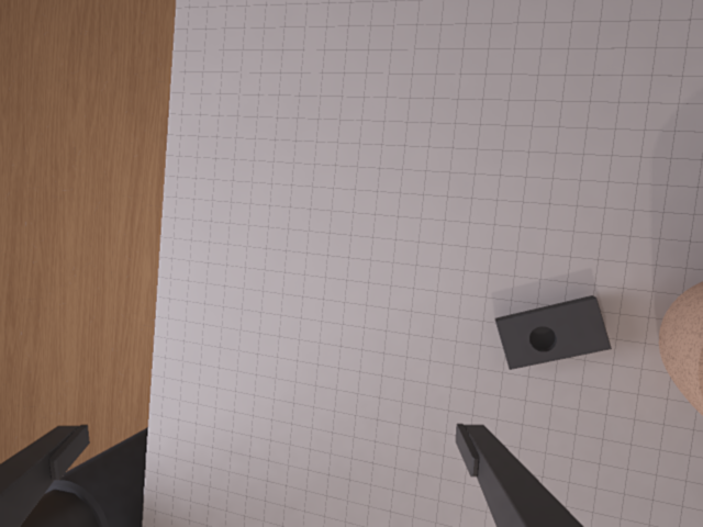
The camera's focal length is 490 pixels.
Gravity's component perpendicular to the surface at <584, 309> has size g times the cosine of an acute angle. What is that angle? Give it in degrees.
0°.

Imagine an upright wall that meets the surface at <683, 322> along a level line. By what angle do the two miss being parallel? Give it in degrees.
3°.

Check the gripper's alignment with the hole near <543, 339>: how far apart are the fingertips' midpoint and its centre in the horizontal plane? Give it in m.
0.086 metres.

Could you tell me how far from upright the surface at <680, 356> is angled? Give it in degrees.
2°.

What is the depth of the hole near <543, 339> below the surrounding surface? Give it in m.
0.008 metres.

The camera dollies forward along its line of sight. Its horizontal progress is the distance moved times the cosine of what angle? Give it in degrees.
74°.

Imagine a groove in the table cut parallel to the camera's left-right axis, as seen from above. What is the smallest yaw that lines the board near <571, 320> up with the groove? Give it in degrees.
16°.

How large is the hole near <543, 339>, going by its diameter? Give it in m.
0.016 metres.

